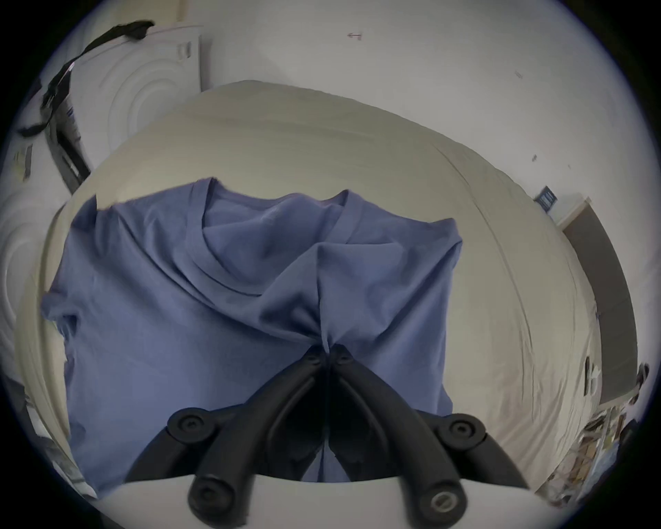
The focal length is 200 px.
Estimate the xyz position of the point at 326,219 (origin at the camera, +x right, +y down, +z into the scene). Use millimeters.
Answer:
(-4, -49, 207)

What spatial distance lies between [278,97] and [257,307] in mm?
633

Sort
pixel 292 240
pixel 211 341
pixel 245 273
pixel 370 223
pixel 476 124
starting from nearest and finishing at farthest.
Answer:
1. pixel 211 341
2. pixel 245 273
3. pixel 292 240
4. pixel 370 223
5. pixel 476 124

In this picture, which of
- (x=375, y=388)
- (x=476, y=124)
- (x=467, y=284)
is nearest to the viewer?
(x=375, y=388)

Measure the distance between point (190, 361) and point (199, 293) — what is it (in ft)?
0.19

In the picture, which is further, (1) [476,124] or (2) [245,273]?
(1) [476,124]

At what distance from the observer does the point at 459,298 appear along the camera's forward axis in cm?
22.6

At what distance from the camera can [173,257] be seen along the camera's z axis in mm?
152

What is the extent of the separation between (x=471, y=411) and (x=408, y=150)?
0.54 meters

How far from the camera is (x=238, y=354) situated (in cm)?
13.2

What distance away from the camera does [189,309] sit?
140 mm

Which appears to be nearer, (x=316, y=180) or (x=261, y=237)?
(x=261, y=237)

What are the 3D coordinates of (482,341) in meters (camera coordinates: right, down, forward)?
(0.208, 0.105, 0.203)

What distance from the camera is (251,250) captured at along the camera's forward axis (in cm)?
17.4

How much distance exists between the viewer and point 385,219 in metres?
0.23

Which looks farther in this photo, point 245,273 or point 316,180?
point 316,180

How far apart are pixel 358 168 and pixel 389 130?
311 millimetres

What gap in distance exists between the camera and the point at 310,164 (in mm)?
279

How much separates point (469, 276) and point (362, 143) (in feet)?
1.08

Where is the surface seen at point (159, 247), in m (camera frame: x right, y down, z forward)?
(-0.178, -0.018, 0.151)

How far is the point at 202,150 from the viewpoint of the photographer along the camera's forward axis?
24.9 cm

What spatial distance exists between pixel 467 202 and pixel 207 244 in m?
0.50

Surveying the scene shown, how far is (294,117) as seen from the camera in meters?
0.37
